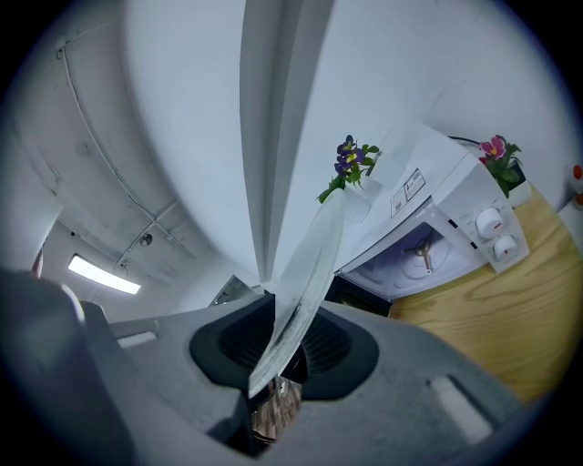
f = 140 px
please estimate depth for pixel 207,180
About 30.1 inches
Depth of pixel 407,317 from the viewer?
About 11.9 inches
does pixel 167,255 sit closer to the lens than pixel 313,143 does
No
